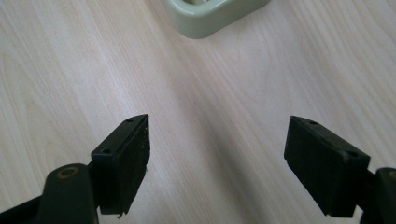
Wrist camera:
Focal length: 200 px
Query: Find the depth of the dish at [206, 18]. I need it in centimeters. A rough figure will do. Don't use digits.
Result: Thirteen centimetres.
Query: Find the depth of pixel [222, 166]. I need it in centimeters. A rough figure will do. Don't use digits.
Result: Sixteen centimetres.
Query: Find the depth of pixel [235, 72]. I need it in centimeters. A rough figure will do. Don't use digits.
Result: Sixteen centimetres.
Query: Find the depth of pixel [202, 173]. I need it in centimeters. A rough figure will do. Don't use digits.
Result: Sixteen centimetres.
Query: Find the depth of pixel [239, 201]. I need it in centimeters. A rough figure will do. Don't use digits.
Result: Fifteen centimetres.
